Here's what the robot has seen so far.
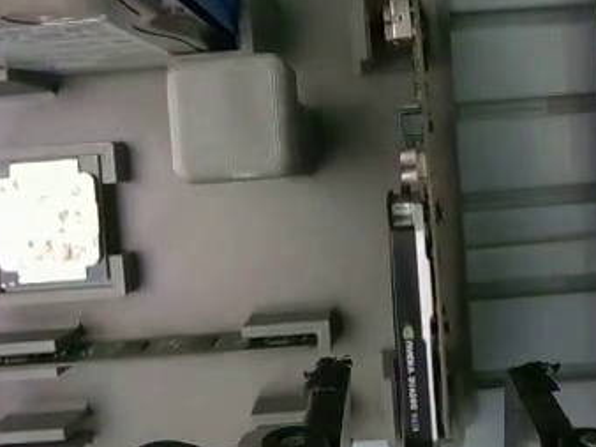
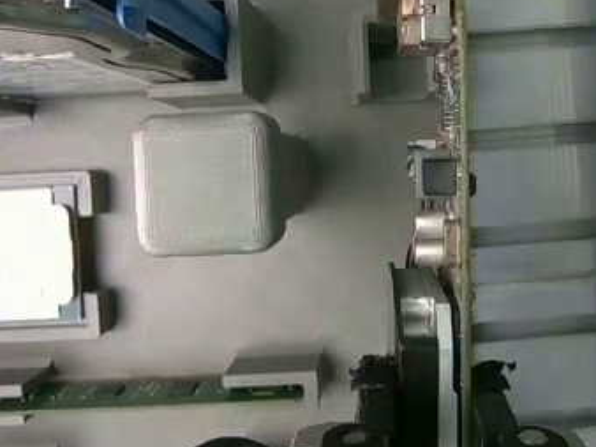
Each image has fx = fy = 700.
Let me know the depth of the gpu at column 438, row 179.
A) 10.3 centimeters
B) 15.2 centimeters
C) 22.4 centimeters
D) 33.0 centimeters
B) 15.2 centimeters
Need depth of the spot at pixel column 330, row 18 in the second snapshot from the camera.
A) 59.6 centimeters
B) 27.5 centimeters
B) 27.5 centimeters
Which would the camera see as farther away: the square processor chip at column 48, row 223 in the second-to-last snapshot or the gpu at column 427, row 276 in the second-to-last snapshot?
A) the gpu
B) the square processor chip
B) the square processor chip
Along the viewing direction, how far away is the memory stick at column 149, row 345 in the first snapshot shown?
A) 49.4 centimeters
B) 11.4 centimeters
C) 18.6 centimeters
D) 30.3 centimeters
D) 30.3 centimeters
